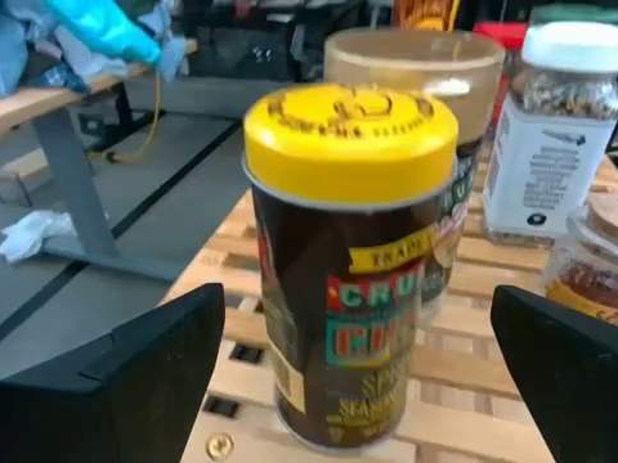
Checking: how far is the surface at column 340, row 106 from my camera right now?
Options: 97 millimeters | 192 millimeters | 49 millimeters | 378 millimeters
97 millimeters
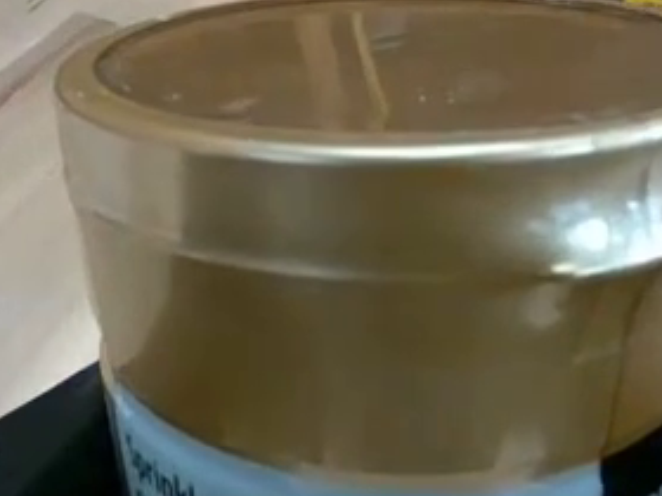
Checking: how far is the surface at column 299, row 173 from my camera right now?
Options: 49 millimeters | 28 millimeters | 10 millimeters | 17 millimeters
49 millimeters
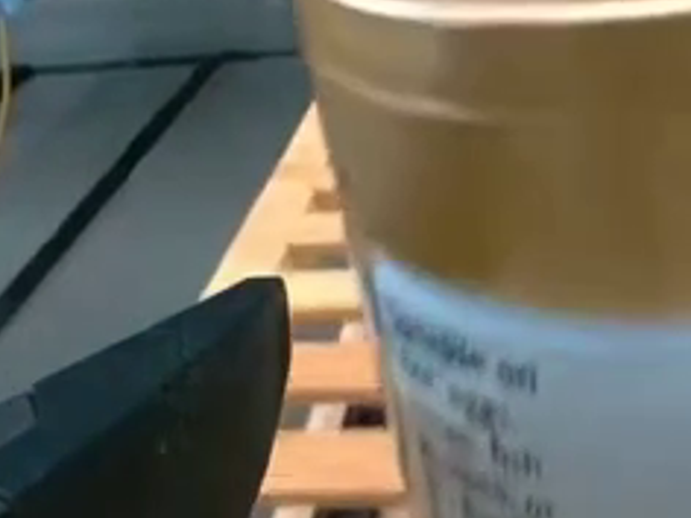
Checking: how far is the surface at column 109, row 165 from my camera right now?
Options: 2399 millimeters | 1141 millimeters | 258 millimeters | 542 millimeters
2399 millimeters
